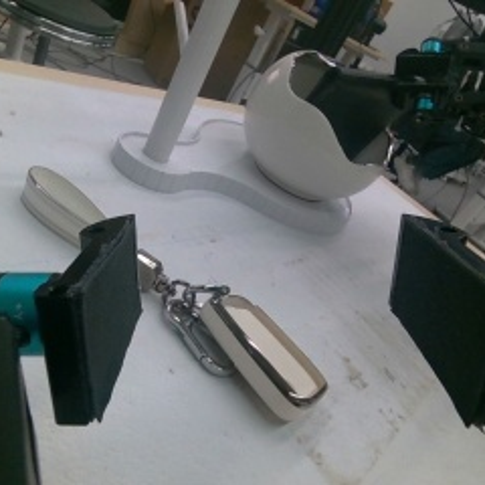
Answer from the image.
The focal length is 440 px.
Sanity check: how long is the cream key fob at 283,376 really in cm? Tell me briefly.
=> close to 6.6 centimetres
